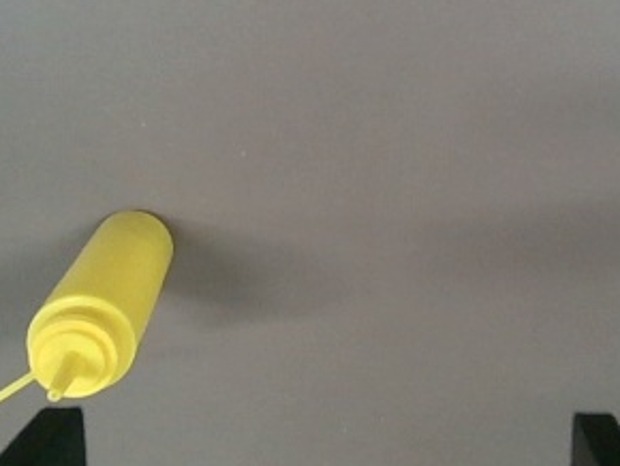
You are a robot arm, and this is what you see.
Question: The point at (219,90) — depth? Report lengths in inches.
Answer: 19.4 inches

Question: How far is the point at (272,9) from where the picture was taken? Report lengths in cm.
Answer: 47.6 centimetres

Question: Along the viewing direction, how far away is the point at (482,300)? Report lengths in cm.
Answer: 53.1 centimetres

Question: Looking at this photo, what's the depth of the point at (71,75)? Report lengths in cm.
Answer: 49.1 centimetres

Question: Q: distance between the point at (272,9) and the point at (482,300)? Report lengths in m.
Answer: 0.225 metres

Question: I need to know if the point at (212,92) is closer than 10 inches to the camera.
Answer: No

